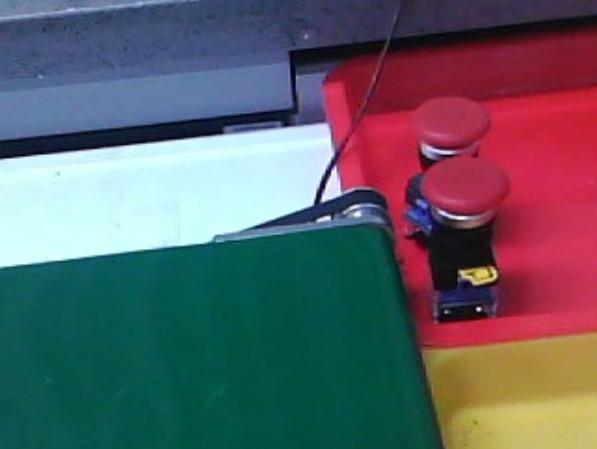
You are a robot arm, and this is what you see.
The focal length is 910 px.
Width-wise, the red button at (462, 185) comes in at 37 millimeters.
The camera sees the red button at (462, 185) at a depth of 401 millimeters.
